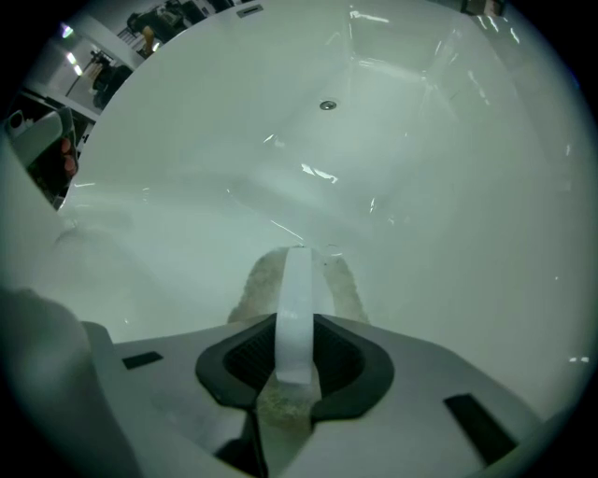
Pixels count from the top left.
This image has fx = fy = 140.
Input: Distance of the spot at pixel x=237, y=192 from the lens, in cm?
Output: 41.1cm
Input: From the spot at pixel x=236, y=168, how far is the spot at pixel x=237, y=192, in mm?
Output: 90mm
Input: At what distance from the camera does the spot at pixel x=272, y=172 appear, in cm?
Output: 41.9cm
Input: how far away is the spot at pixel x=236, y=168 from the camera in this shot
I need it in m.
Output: 0.414m
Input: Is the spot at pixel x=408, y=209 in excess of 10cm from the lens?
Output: Yes
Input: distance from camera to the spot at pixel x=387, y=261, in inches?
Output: 12.4in
